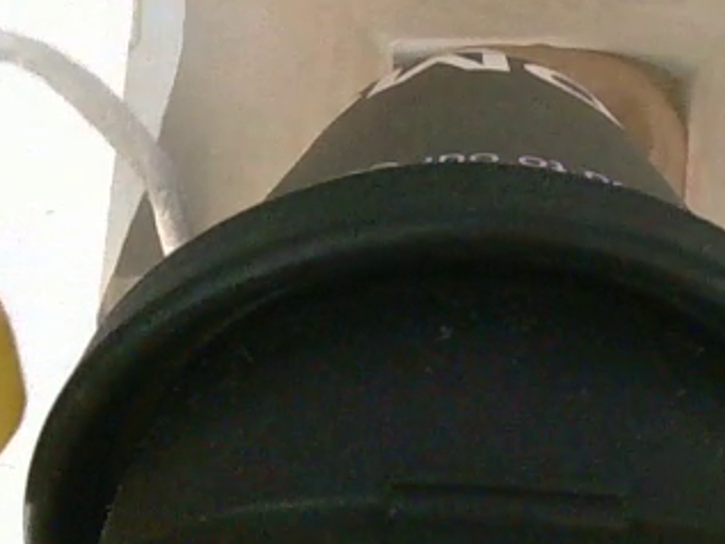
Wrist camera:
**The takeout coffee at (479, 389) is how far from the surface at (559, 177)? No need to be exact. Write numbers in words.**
two centimetres

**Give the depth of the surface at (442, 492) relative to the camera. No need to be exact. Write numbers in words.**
six centimetres

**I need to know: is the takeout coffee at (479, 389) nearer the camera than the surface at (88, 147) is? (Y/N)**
Y

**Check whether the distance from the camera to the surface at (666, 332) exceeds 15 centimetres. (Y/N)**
N

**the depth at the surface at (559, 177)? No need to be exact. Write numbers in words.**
seven centimetres

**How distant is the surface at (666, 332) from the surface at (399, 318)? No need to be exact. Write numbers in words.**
two centimetres

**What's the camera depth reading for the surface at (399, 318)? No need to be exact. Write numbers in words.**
seven centimetres

